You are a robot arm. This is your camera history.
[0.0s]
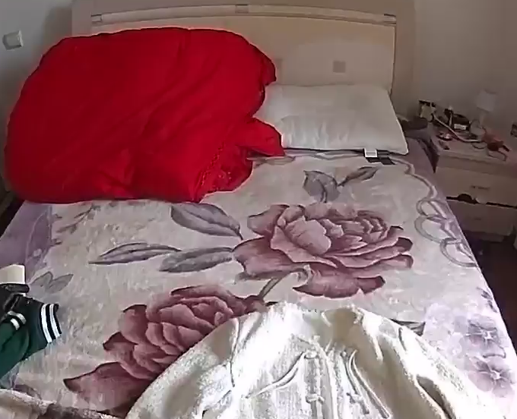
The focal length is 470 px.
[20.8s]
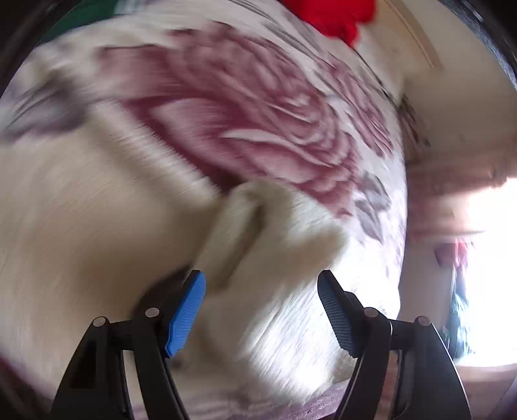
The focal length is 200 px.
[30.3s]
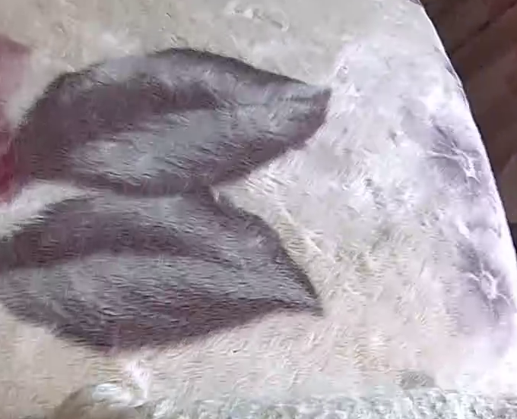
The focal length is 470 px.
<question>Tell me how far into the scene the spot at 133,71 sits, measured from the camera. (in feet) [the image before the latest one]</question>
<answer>0.4 feet</answer>
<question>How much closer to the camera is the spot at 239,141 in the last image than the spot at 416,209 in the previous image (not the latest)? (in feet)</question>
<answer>2.8 feet</answer>
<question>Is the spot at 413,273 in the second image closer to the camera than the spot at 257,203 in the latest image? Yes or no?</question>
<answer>no</answer>
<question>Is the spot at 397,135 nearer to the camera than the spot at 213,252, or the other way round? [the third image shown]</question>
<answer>the spot at 213,252</answer>
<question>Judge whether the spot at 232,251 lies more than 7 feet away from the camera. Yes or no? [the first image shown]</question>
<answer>no</answer>
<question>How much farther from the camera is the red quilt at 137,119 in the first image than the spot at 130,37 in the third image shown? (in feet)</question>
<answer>3.6 feet</answer>
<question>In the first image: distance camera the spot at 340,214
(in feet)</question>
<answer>4.4 feet</answer>
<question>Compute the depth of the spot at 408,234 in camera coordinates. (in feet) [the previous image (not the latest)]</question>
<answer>3.8 feet</answer>
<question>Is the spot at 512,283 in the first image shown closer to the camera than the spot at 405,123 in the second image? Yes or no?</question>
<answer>no</answer>
